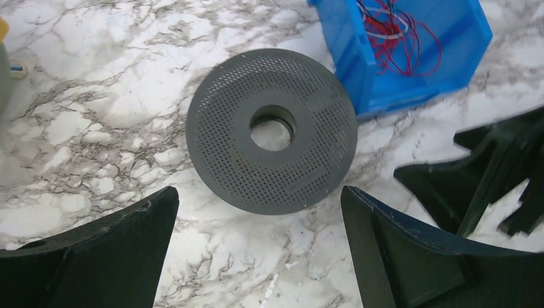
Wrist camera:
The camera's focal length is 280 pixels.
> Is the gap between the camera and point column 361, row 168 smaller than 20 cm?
nope
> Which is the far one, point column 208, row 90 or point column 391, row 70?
point column 391, row 70
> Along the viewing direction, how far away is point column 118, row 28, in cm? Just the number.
39.9
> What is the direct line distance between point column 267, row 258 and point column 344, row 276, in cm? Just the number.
10.4
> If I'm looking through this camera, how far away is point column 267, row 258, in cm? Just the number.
36.1
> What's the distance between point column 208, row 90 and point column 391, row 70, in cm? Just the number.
26.9
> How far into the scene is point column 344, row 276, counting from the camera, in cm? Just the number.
36.3
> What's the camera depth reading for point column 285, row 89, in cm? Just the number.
32.9
